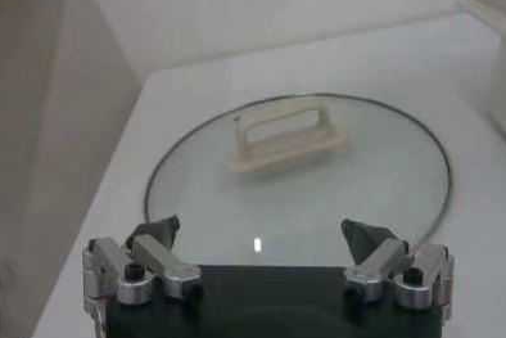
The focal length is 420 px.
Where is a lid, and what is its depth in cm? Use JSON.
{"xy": [299, 162], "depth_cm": 41.3}
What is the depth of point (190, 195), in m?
0.402
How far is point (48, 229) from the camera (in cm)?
86.9
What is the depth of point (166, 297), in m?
0.148
